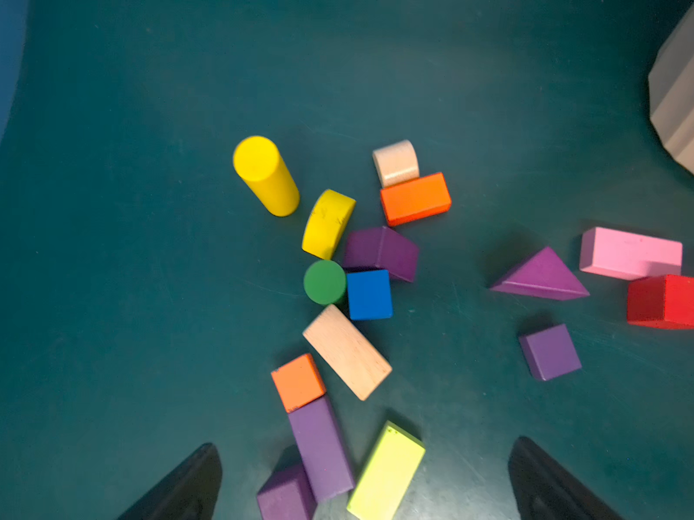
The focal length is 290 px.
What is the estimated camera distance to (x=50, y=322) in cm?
25.2

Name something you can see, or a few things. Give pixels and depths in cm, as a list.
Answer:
- triangular wedge [540, 277]: 19.0 cm
- cube [549, 352]: 19.2 cm

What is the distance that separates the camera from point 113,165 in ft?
0.907

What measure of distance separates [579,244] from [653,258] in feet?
0.146

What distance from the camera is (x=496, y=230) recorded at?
228mm

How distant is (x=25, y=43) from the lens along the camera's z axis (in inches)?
12.37

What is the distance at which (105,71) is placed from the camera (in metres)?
0.298

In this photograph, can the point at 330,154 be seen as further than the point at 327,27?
No

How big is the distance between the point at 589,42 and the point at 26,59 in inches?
20.24

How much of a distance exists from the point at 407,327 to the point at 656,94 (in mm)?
254

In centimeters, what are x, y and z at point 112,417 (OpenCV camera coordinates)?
(-18.3, 11.6, 23.0)

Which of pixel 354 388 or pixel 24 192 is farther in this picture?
pixel 24 192

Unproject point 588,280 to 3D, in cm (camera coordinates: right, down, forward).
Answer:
(18.6, 1.5, 21.2)

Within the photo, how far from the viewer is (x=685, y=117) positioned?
19.6cm

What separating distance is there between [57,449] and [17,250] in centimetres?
16.2

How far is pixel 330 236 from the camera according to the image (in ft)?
0.743

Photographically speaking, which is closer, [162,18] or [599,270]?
[599,270]

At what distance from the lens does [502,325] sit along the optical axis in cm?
21.3
